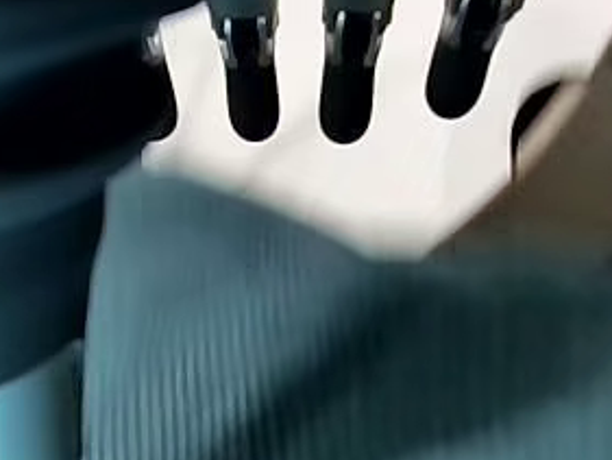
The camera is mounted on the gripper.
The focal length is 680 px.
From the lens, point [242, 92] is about 165 mm away.
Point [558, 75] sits 508 mm from the camera.
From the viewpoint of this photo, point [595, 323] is 115 mm away.
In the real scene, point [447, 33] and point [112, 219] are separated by 99 mm, point to point.
